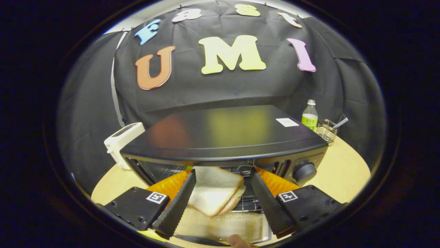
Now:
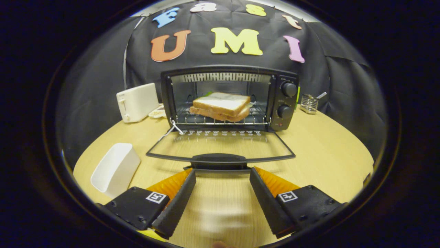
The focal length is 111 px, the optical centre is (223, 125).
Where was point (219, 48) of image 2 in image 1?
[212, 66]
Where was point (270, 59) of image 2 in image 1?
[277, 72]
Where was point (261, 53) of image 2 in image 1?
[264, 66]
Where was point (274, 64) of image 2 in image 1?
[283, 79]
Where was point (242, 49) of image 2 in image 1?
[240, 64]
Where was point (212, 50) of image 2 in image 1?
[203, 70]
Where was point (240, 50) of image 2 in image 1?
[238, 65]
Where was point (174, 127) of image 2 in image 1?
hidden
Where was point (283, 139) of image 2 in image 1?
hidden
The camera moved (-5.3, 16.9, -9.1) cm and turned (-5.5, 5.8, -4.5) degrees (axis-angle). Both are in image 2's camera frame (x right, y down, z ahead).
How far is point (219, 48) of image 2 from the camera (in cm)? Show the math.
Same point in image 1: (212, 66)
Lens distortion: too large to triangulate
Depth ≈ 54.3 cm
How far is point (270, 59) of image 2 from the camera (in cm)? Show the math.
Same point in image 1: (277, 72)
Lens distortion: too large to triangulate
Depth ≈ 56.4 cm
